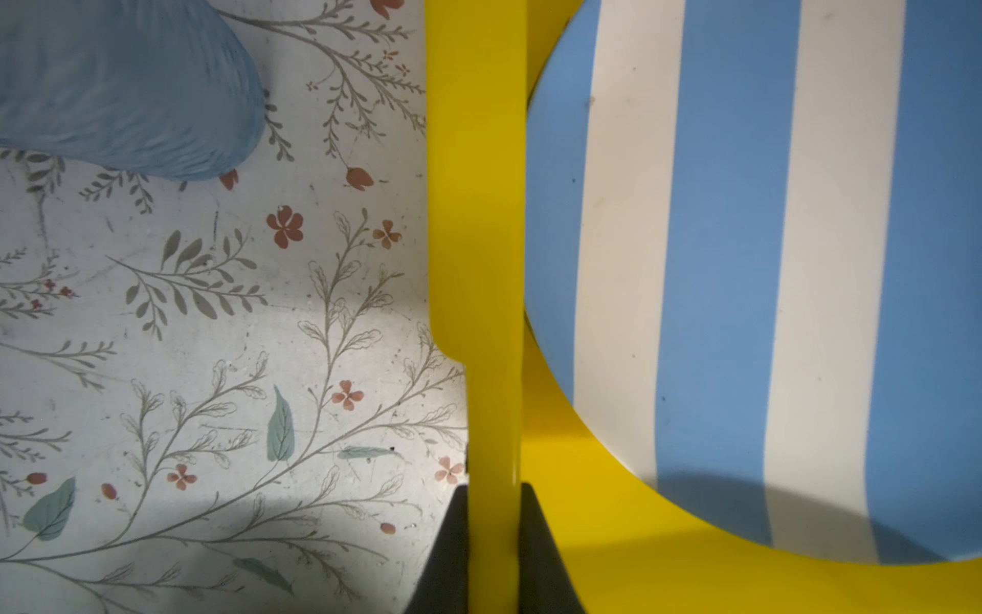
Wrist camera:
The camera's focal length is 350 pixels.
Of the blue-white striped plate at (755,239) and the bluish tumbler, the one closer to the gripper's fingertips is the blue-white striped plate.
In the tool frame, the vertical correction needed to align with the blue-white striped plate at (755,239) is 53 mm up.
